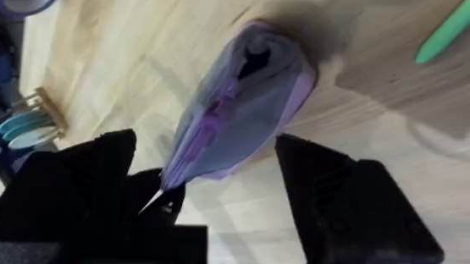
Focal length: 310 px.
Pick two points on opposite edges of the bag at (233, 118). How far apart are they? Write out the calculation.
Physical size ≈ 15.5 cm
Edge pixels: (193, 178), (288, 39)
Apparent size = √((288 - 193)² + (178 - 39)²) = 168 px
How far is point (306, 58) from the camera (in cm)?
25.6
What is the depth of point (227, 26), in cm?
30.2
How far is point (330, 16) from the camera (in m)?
0.233
